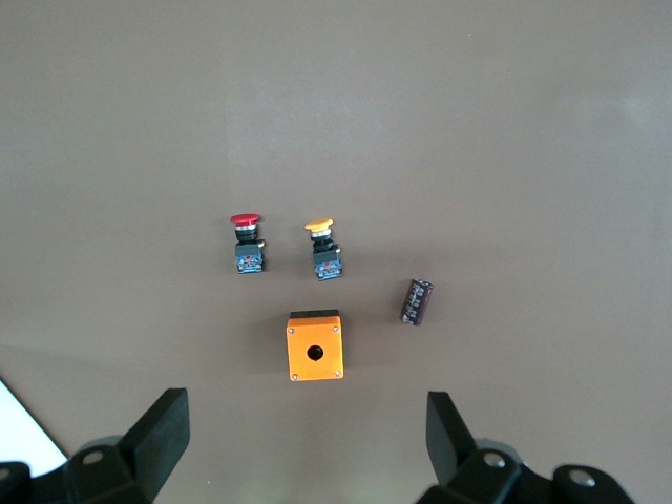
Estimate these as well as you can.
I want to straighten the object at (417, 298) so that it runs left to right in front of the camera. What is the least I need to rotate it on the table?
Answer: About 72°.
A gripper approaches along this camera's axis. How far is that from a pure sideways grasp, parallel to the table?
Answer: About 79°.
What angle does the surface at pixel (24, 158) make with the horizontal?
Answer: About 0°.
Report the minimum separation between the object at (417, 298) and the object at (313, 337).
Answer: About 0.088 m.
